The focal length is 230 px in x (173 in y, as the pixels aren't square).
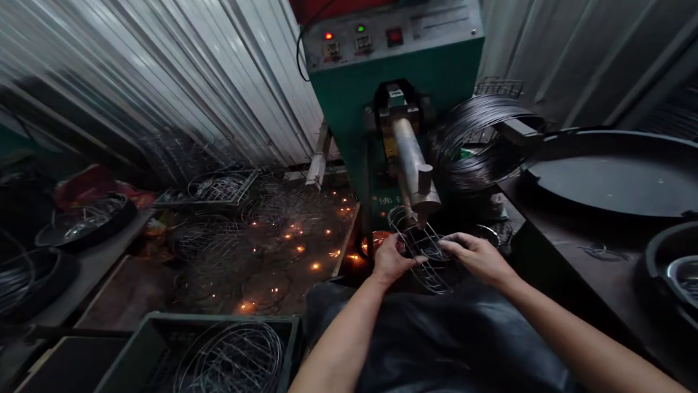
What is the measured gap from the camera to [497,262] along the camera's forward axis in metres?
0.326

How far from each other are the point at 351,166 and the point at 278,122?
81.0 cm

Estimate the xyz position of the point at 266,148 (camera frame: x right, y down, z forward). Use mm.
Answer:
(-526, -411, 1455)

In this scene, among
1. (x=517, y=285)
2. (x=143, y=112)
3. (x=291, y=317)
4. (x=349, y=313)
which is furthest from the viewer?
(x=143, y=112)

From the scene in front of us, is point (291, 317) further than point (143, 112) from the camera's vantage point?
No

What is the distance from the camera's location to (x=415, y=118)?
510 millimetres

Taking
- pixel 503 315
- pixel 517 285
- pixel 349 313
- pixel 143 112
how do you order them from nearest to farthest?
1. pixel 517 285
2. pixel 349 313
3. pixel 503 315
4. pixel 143 112

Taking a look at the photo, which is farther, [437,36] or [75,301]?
[75,301]

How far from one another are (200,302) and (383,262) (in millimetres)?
1200

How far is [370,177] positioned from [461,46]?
437mm

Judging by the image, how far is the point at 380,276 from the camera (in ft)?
1.407

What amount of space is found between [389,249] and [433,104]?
1.424 ft

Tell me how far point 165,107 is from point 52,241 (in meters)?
1.027

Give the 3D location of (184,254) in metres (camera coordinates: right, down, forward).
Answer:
(-0.875, 0.409, 1.221)

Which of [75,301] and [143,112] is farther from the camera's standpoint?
[143,112]

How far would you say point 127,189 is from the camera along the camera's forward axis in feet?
4.978

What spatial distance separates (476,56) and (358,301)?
657mm

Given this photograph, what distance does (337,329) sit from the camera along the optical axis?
1.133ft

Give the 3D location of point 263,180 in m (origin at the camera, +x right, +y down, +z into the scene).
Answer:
(-0.552, -0.137, 1.468)

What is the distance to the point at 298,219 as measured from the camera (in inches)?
53.56

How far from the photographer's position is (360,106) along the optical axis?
1.778 ft

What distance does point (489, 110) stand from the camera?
0.475 meters

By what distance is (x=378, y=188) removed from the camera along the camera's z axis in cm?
82.0
